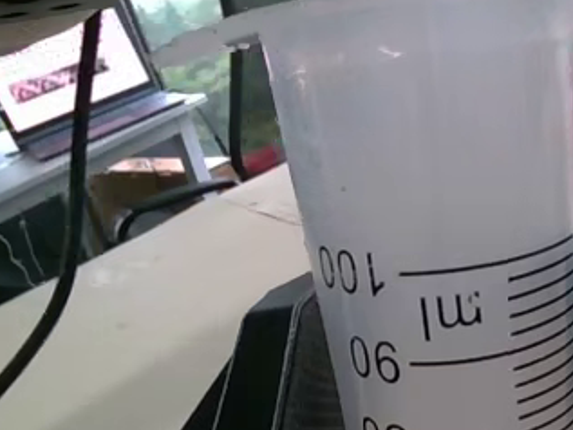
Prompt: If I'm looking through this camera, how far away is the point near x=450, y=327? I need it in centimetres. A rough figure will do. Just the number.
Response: 7

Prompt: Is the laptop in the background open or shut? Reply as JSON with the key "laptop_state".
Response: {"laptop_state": "open"}

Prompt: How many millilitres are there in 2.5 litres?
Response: There are 2,500 millilitres in 2.5 litres.

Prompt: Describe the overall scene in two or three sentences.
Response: A translucent plastic container with black measuring marks fills the right side of the view, close to the camera. Behind it are a pale tabletop and a black object, with a laptop on a white table further back. Greenery is visible in the background, and a dark cable hangs down on the left.

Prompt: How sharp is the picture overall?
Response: Somewhat soft and grainy

